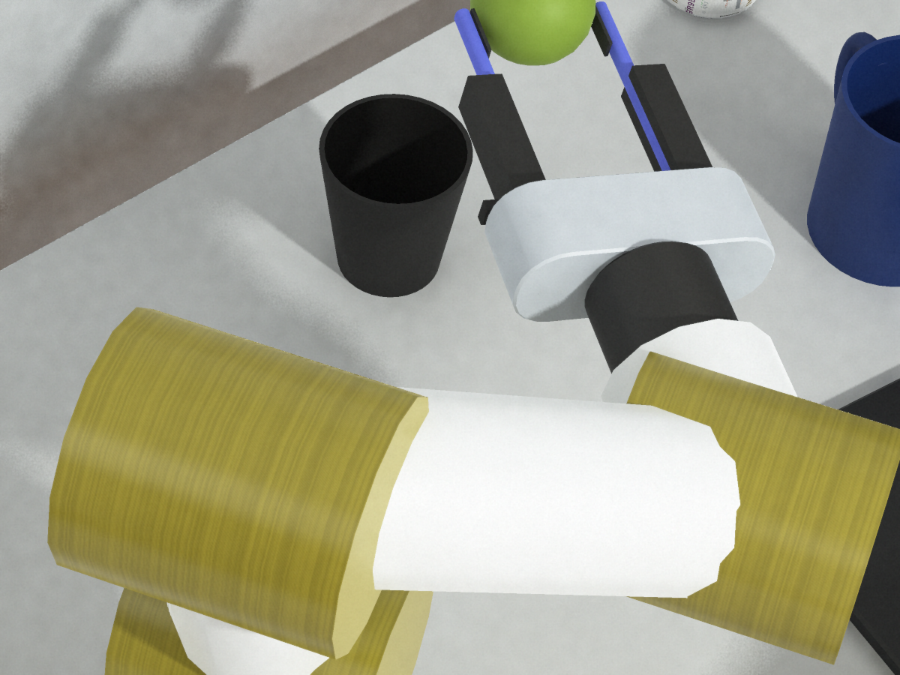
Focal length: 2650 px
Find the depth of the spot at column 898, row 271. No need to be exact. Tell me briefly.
The range from the camera to the spot at column 898, row 271 is 151cm.

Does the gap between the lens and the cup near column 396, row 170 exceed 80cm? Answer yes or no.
Yes

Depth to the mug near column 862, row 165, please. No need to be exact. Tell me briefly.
The camera sees the mug near column 862, row 165 at a depth of 146cm.

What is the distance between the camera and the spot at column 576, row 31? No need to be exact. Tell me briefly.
The camera is separated from the spot at column 576, row 31 by 127cm.

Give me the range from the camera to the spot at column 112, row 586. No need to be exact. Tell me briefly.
The estimated depth of the spot at column 112, row 586 from the camera is 136cm.

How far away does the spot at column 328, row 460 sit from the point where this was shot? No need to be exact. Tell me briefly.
The distance between the lens and the spot at column 328, row 460 is 94cm.

